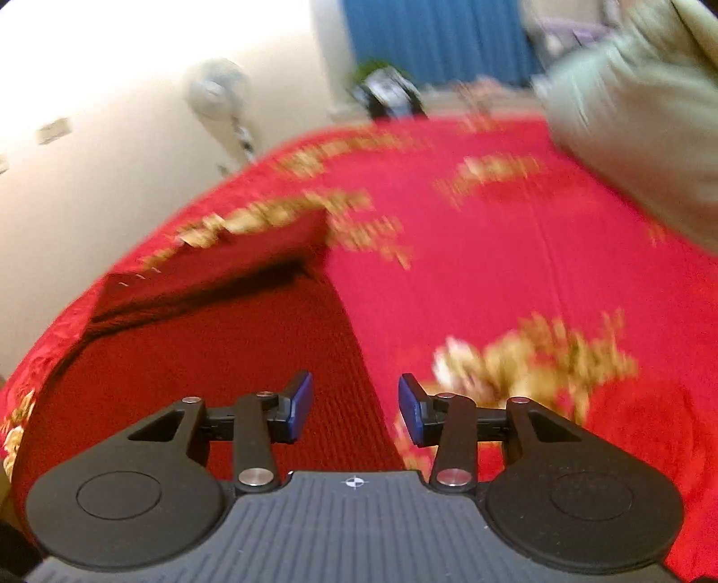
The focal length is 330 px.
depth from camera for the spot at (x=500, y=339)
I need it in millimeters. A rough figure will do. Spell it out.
two hundred ninety-five millimetres
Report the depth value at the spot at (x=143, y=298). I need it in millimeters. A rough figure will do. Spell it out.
four hundred thirty-four millimetres
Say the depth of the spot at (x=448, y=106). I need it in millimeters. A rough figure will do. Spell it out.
one thousand seven hundred eleven millimetres
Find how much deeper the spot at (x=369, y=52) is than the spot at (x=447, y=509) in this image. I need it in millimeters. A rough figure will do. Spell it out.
two thousand sixty-one millimetres
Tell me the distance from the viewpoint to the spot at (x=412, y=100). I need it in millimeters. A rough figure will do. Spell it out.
one thousand seven hundred thirty-four millimetres
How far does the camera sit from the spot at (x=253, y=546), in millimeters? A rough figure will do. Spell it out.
thirty-nine millimetres
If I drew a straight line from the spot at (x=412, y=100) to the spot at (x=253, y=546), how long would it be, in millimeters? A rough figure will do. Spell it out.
two thousand one hundred twenty-three millimetres
